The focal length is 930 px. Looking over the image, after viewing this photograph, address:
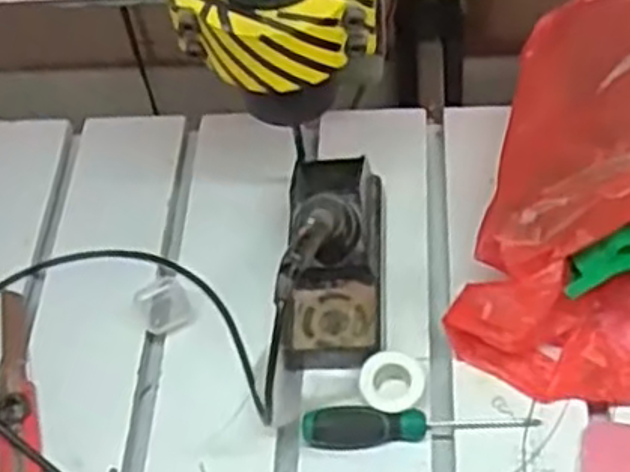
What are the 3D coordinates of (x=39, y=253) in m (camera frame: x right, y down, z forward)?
(-0.219, 0.014, 0.746)

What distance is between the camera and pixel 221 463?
0.628 metres

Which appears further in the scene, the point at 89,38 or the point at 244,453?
the point at 89,38

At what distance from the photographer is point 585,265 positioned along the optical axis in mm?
572

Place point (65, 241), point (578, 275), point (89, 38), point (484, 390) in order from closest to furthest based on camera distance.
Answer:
1. point (578, 275)
2. point (484, 390)
3. point (65, 241)
4. point (89, 38)

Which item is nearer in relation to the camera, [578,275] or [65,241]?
[578,275]

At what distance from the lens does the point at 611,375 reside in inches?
23.82

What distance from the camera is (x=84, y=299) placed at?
707 mm

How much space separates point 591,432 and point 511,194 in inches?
6.47

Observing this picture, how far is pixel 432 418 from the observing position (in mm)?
633

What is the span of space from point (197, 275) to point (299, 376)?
0.118m

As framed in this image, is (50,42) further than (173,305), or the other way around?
(50,42)

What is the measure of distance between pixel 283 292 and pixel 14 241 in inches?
13.01

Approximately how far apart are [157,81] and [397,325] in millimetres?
449

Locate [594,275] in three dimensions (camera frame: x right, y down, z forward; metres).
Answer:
(0.172, 0.024, 0.572)

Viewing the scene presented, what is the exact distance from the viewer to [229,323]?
2.245 ft

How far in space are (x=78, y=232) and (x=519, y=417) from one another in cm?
37.3

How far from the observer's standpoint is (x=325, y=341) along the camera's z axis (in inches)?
26.18

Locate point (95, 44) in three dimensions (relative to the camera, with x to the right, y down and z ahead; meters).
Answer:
(-0.223, -0.195, 0.947)

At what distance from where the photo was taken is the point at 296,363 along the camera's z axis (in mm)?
661

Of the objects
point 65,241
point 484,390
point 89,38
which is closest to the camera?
point 484,390

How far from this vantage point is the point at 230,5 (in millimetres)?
514

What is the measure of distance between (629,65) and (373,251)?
0.709 ft
